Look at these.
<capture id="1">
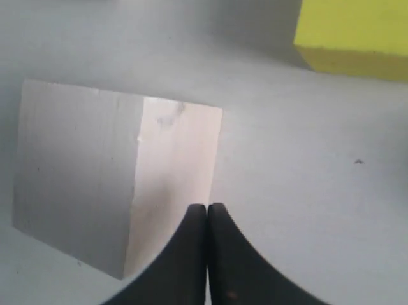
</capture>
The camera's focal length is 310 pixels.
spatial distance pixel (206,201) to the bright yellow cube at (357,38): 12.5 cm
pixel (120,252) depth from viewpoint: 13.0 cm
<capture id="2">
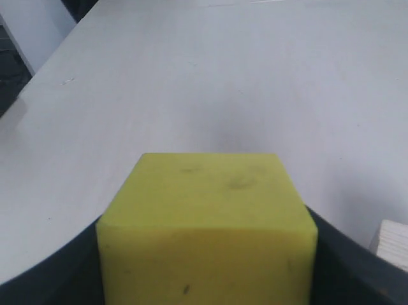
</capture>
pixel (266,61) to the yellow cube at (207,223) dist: 45.4 cm
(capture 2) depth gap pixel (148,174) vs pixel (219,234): 2.9 cm
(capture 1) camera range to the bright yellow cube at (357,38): 10.7 cm
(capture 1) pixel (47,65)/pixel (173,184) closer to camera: Pixel (173,184)
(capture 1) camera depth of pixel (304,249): 17.2 cm
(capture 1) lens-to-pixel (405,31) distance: 10.0 cm
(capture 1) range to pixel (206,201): 19.5 cm
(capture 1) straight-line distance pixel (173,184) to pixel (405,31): 11.0 cm
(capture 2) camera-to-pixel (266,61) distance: 49.9 cm
